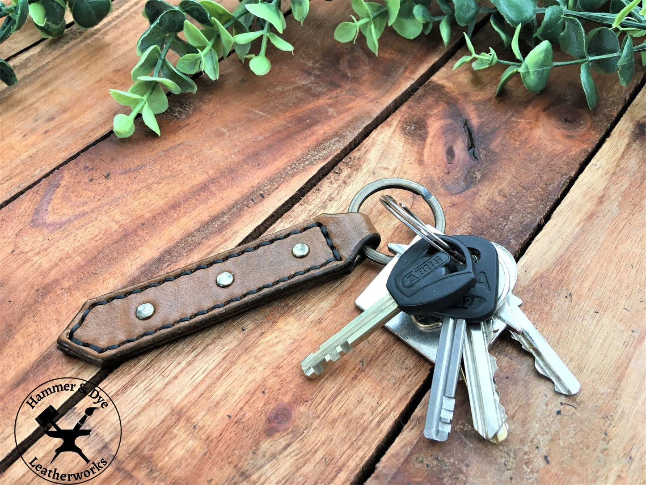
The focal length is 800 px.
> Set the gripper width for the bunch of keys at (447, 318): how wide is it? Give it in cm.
Best guess: 8.6 cm.
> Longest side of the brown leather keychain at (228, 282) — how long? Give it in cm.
I make the brown leather keychain at (228, 282) about 13.4 cm.
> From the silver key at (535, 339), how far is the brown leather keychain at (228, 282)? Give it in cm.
Looks like 10.1 cm.
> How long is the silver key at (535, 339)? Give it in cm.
That's around 5.0 cm.
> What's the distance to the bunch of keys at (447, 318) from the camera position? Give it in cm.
Roughly 25.1 cm from the viewpoint.
